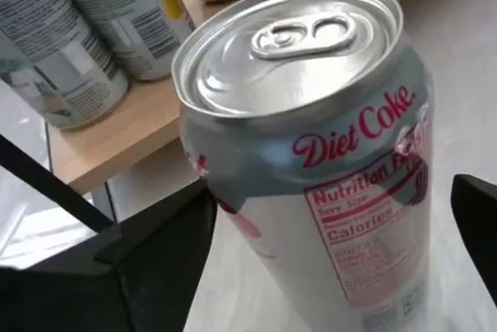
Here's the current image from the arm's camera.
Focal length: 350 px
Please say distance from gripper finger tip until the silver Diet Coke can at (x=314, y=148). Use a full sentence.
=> Measured at the fingertips, my distance to the silver Diet Coke can at (x=314, y=148) is 0.035 meters.
